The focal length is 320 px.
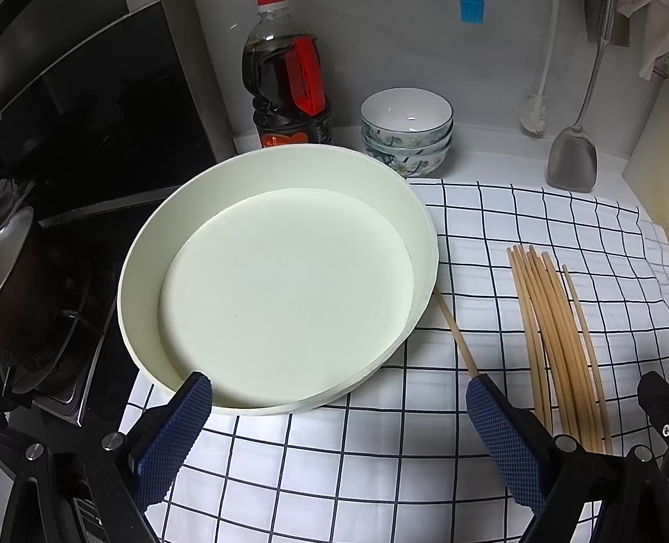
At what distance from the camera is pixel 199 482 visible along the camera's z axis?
209 millimetres

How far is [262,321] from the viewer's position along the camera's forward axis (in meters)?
0.28

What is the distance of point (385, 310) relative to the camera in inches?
10.72

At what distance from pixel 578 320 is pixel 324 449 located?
0.945 ft

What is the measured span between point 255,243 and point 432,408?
239 millimetres

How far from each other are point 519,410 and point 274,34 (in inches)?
14.82

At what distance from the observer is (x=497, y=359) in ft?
0.84

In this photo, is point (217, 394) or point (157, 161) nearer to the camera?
point (217, 394)

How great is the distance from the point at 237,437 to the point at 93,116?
1.566ft

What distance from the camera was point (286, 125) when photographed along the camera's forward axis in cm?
34.5

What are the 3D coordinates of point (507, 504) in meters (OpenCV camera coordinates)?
(0.140, 0.187, 0.177)

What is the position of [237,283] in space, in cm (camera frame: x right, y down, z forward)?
(-9.5, 1.1, 30.4)

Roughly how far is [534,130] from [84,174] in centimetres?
75.1

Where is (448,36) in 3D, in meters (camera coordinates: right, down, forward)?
(0.147, -0.314, 0.316)

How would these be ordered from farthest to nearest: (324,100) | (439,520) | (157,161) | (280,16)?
(157,161), (324,100), (280,16), (439,520)

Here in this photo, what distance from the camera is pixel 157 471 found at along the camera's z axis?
6.2 cm

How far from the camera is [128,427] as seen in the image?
223 millimetres

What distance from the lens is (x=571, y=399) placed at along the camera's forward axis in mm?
216

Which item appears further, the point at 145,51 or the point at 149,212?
the point at 149,212

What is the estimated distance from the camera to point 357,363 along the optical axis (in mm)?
246

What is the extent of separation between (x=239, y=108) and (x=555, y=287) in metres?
0.49

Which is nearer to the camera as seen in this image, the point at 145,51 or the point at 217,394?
the point at 217,394

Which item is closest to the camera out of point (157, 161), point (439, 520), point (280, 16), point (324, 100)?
point (439, 520)
